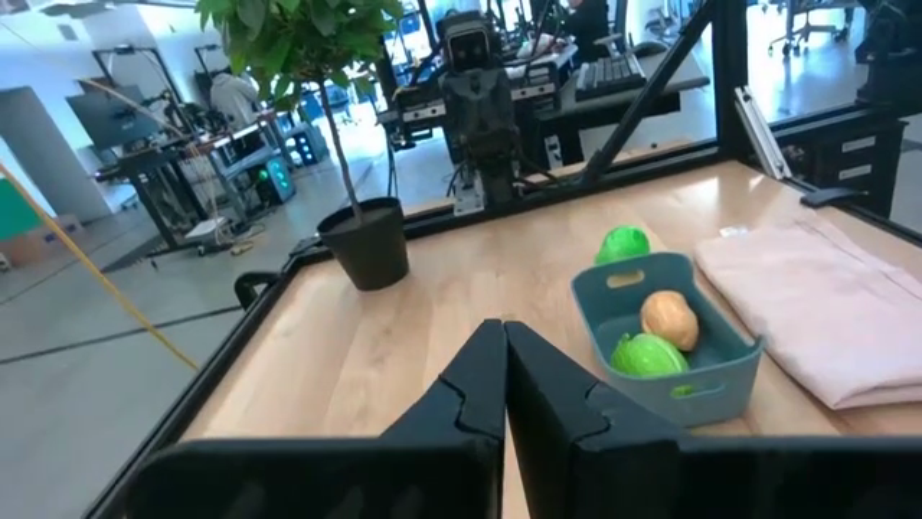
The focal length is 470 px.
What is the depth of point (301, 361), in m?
0.534
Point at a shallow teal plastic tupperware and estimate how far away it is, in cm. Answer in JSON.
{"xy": [699, 397], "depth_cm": 30.8}
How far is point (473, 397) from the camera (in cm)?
6.9
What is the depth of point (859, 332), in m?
0.333
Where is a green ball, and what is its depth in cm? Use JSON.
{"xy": [625, 244], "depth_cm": 49.2}
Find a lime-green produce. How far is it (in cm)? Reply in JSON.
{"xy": [644, 358], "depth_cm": 33.5}
